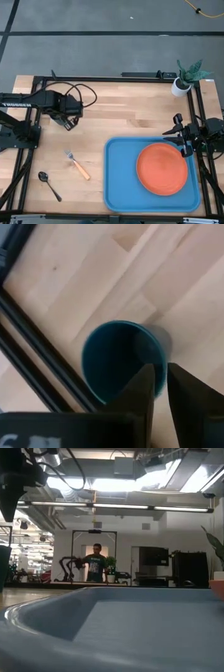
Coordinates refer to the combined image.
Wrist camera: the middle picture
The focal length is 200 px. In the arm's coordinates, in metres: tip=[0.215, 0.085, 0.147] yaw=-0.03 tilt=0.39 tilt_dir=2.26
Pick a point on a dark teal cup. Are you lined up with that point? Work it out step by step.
Dark teal cup: pixel (119, 364)
Going straight down, the gripper lands at: (179, 346)
Offset right in the picture ≈ -0.064 m
Offset up in the picture ≈ -0.018 m
Picture right, in the arm's axes = (cos(yaw), sin(yaw)) = (cos(-0.03), sin(-0.03)) = (1.000, -0.030)
Picture up, in the arm's axes = (-sin(yaw), cos(yaw)) = (0.030, 1.000)
Move = offset right × picture right + offset up × picture up = -0.064 × (1.000, -0.030) + (-0.018) × (0.030, 1.000) = (-0.065, -0.016) m
Target = tip + move = (0.215, 0.085) + (-0.065, -0.016) = (0.150, 0.069) m
Distance to move = √((-0.065)² + (-0.016)²) = 0.067 m
Lined up (within 0.02 m)? 0.067 ≥ 0.02, so no
